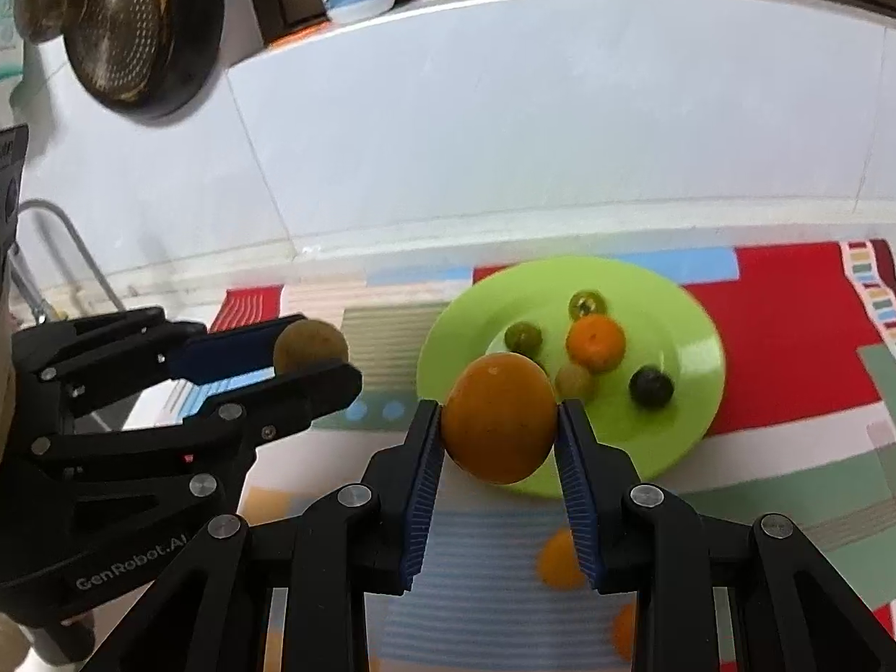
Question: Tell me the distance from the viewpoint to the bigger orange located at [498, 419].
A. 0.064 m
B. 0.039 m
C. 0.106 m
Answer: C

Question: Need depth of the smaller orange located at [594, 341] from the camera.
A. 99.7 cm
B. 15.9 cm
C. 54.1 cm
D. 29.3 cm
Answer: D

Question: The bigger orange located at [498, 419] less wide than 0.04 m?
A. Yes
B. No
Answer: A

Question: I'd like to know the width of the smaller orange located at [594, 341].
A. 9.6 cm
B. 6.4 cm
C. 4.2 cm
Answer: C

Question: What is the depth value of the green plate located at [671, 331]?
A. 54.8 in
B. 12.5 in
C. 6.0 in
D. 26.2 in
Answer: B

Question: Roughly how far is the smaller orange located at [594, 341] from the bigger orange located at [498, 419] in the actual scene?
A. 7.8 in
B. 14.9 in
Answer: A

